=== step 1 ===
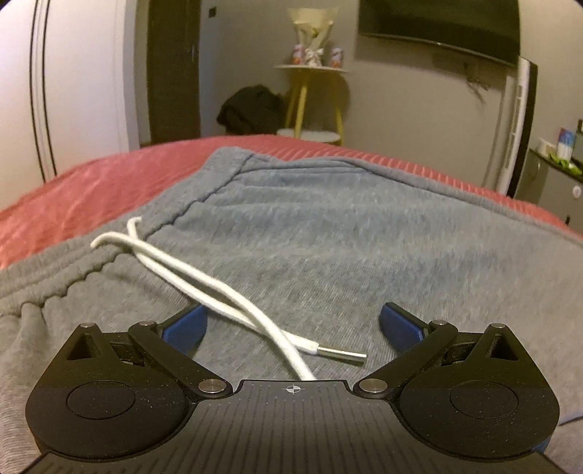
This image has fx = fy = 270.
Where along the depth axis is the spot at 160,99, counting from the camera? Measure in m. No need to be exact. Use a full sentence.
The distance between the lens and the spot at 160,99 is 2.6 m.
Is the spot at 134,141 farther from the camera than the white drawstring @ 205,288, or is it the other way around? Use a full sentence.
Comparing the white drawstring @ 205,288 and the spot at 134,141, the more distant object is the spot at 134,141.
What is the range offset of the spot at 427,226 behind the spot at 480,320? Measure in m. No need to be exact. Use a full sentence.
The depth gap between the spot at 480,320 and the farther spot at 427,226 is 0.1 m.
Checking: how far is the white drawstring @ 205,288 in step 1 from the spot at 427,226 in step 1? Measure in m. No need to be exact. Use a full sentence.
Going straight from the white drawstring @ 205,288 in step 1 to the spot at 427,226 in step 1 covers 0.2 m.
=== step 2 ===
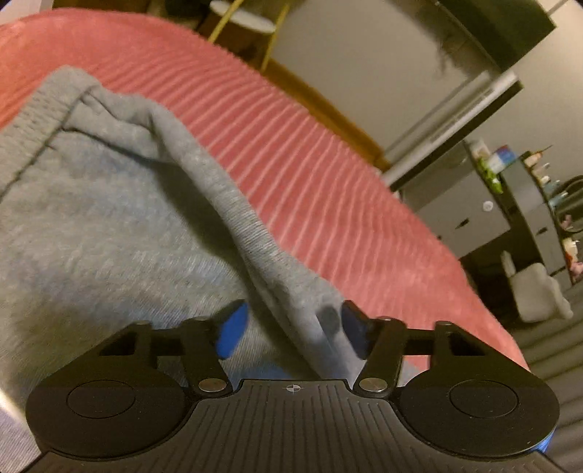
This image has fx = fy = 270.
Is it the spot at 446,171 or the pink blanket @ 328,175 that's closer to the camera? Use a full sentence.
In the comparison between the spot at 446,171 and the pink blanket @ 328,175, the closer to the camera is the pink blanket @ 328,175.
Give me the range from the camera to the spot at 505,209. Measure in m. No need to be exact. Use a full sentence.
Looking through the camera, the spot at 505,209 is about 1.1 m away.
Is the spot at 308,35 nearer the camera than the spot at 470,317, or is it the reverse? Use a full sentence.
Comparing the spot at 308,35 and the spot at 470,317, the smaller distance from the camera belongs to the spot at 470,317.
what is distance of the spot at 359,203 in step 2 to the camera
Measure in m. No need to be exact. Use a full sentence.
The distance from the camera to the spot at 359,203 in step 2 is 0.3 m.
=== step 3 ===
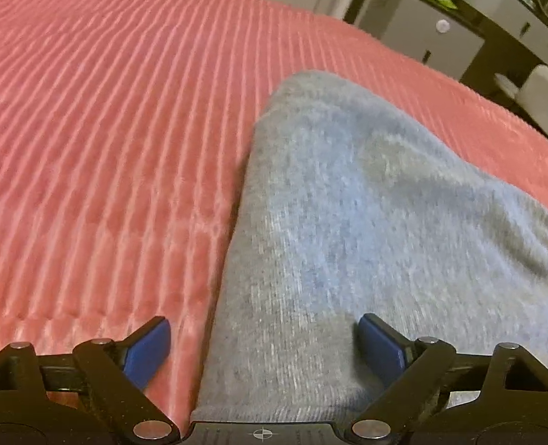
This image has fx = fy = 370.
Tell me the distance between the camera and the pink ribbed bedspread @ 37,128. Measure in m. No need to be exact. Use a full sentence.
The camera sees the pink ribbed bedspread @ 37,128 at a depth of 0.2 m.
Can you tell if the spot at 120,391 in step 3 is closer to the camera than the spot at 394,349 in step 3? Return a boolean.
true
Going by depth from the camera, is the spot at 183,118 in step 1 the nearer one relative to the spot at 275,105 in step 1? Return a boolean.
false
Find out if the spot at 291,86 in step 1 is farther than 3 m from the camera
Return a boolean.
false
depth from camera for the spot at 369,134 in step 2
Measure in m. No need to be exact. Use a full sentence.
The spot at 369,134 in step 2 has a depth from the camera of 1.6 m.
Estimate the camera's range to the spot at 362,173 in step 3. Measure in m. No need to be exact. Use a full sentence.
The estimated depth of the spot at 362,173 in step 3 from the camera is 0.2 m.
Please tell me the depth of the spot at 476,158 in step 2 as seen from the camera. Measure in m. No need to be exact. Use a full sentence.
From where the picture was taken, the spot at 476,158 in step 2 is about 1.2 m away.
